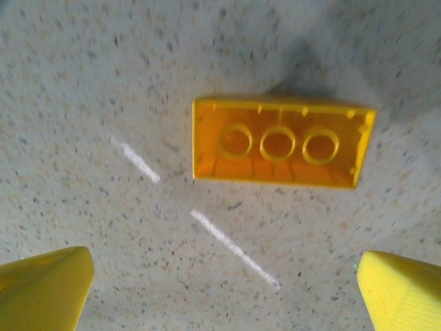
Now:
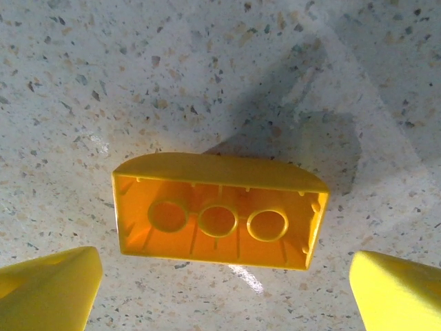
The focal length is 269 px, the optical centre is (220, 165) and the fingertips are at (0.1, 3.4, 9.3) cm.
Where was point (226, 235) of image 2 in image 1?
[284, 158]
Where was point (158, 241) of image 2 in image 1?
[223, 170]
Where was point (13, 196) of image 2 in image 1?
[91, 142]
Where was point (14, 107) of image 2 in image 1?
[100, 61]
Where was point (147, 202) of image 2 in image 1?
[218, 130]
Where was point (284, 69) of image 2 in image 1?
[332, 14]
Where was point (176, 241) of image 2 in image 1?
[239, 168]
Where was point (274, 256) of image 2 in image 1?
[325, 179]
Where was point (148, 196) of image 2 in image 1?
[219, 124]
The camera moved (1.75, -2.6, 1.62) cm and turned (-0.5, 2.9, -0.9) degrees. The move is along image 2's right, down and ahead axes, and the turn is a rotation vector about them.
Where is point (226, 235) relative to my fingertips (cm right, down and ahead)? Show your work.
Same point in image 1: (284, 158)
Lens distortion: small
With the camera's turn undone = (284, 158) rotated by (0.5, -2.9, 0.9) degrees = (270, 157)
Shift in y = 157 - 235 = -78 px
Pixels from centre = 157 - 165 = -8 px
Depth = (focal length * move down - pixels from centre * move ahead) / shift = (269 * (-2.6) - (-8) * 1.62) / (-78) = (-699.4 - (-12.96)) / (-78) = -686.44 / (-78) = 8.8 cm
Right of the camera = (x - centre x) * depth / focal length = (226 - 220) * 8.8 / 269 = 0.2 cm
Down from the camera = (y - centre y) * depth / focal length = (235 - 165) * 8.8 / 269 = 2.3 cm
Offset = (right, down, depth) - fingertips = (0.2, 2.3, 8.8) - (0.1, 3.4, 9.3) = (0.1, -1.1, -0.5) cm
Between the fingers? maybe
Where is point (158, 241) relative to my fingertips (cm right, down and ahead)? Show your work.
Same point in image 1: (223, 170)
Lens distortion: small
With the camera's turn undone = (223, 170) rotated by (0.5, -2.9, 0.9) degrees = (209, 168)
Shift in y = 168 - 241 = -73 px
Pixels from centre = 168 - 165 = 3 px
Depth = (focal length * move down - pixels from centre * move ahead) / shift = (269 * (-2.6) - 3 * 1.62) / (-73) = (-699.4 - 4.86) / (-73) = -704.26 / (-73) = 9.6 cm
Right of the camera = (x - centre x) * depth / focal length = (158 - 220) * 9.6 / 269 = -2.2 cm
Down from the camera = (y - centre y) * depth / focal length = (241 - 165) * 9.6 / 269 = 2.7 cm
Offset = (right, down, depth) - fingertips = (-2.2, 2.7, 9.6) - (0.1, 3.4, 9.3) = (-2.3, -0.7, 0.3) cm
Between the fingers? maybe
